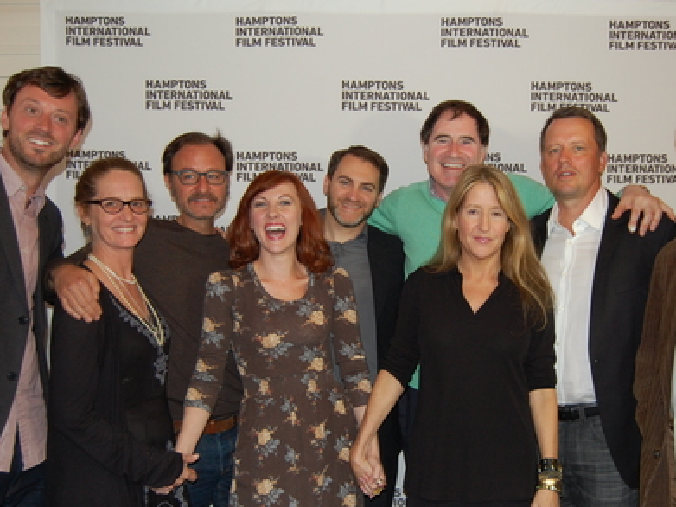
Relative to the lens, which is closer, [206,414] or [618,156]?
[206,414]

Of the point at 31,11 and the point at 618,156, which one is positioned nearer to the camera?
the point at 618,156

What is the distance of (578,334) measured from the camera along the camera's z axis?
213 cm

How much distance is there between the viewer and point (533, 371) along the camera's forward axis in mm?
1978

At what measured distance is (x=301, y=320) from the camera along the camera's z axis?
2.06m

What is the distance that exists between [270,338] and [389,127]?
1541 millimetres

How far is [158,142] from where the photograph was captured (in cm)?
325

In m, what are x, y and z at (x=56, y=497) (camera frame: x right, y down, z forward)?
(-0.81, 0.71, 1.86)

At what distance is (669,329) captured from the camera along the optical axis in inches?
74.7

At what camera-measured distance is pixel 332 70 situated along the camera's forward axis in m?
3.20

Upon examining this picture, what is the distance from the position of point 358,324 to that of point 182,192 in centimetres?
90

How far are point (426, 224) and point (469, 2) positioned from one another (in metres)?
1.29

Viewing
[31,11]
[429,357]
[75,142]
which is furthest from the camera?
[31,11]

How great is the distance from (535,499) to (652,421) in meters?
0.46

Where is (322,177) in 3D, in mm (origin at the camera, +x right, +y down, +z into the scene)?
(-72, -380, 3207)

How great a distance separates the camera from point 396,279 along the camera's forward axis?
8.06 ft

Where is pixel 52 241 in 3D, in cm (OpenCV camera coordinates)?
(-103, -4, 240)

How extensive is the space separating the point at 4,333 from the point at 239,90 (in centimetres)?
167

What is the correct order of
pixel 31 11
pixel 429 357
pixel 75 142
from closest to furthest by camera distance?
pixel 429 357 < pixel 75 142 < pixel 31 11

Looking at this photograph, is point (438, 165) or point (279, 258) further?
point (438, 165)

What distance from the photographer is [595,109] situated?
3094 mm

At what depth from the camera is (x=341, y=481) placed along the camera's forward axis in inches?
79.5

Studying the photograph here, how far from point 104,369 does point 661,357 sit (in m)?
1.72
